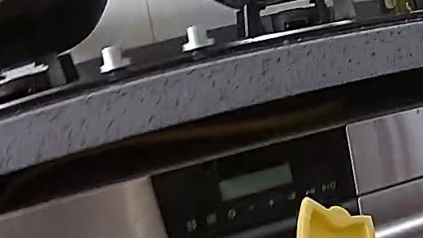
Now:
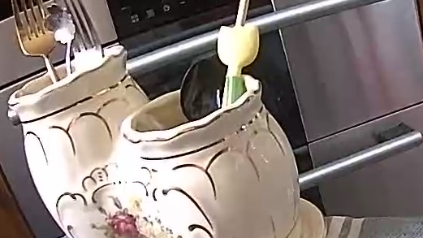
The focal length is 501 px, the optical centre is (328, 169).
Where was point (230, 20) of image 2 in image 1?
hidden
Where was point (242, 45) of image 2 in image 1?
out of view
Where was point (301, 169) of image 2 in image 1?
out of view
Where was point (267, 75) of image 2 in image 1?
out of view
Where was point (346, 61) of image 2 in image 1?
out of view
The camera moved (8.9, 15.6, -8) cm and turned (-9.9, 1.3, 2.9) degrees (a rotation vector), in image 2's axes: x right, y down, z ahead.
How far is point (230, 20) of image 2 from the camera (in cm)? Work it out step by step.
In image 1: hidden, so can't triangulate
Depth ≈ 58.0 cm
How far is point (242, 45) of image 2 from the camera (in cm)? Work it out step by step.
In image 1: out of view, so can't triangulate
Depth ≈ 27.8 cm
